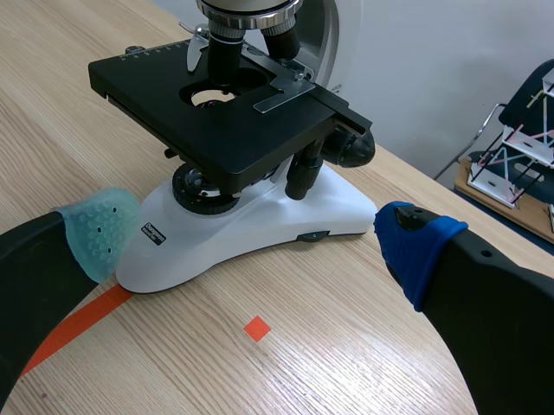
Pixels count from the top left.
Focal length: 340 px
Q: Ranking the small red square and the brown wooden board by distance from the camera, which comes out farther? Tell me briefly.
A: The farther one is the brown wooden board.
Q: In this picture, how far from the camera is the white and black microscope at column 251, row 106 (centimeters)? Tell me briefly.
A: 23.5 centimeters.
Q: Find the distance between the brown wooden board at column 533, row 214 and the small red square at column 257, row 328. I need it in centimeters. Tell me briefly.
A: It's about 114.2 centimeters.
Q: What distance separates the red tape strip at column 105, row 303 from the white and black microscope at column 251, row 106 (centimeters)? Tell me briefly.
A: Approximately 22.1 centimeters.
